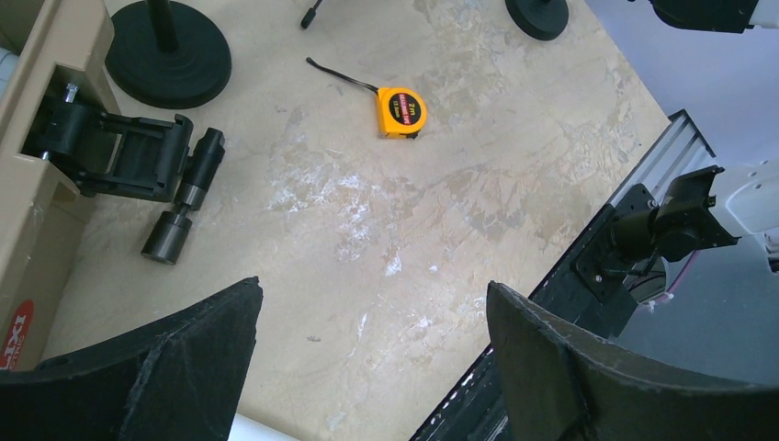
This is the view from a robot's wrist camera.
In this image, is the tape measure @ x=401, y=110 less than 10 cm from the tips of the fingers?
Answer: no
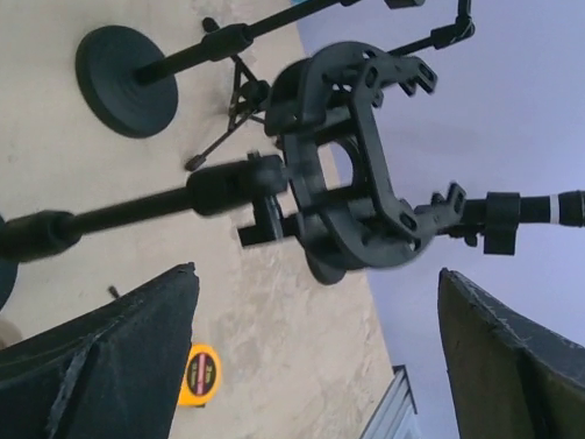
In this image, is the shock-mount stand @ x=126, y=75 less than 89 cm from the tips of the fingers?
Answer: yes
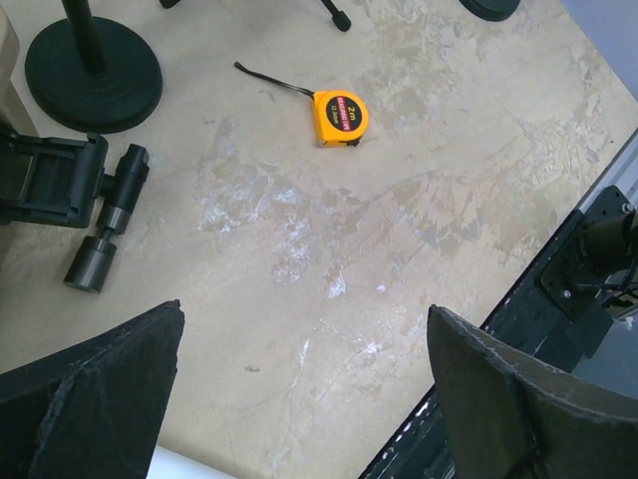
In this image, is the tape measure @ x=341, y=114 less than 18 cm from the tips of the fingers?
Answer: no
